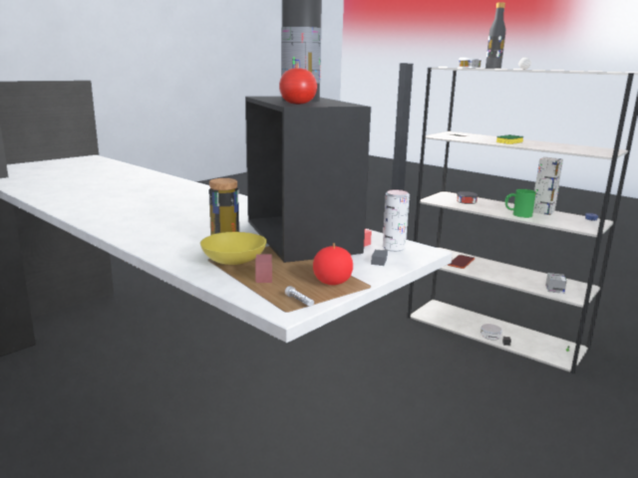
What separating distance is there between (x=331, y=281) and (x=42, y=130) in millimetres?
1708

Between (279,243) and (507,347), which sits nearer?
(279,243)

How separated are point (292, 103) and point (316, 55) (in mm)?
144

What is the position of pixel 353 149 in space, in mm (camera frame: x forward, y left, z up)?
(1120, -72, 186)

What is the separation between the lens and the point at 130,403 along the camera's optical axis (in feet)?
5.751

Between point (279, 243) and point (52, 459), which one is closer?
point (279, 243)

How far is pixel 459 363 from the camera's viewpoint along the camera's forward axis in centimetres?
203.1

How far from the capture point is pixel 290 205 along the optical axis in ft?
3.631

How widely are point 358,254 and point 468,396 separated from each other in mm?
910

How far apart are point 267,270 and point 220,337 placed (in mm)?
1245

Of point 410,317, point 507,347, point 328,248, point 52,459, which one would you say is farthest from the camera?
point 410,317

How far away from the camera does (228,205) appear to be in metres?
1.193

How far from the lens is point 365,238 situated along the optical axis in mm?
1255

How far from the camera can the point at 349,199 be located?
115.1 cm

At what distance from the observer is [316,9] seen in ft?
3.738

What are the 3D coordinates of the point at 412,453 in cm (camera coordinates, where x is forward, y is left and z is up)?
(155.8, -27.1, -62.4)

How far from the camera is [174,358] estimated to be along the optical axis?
2027 millimetres
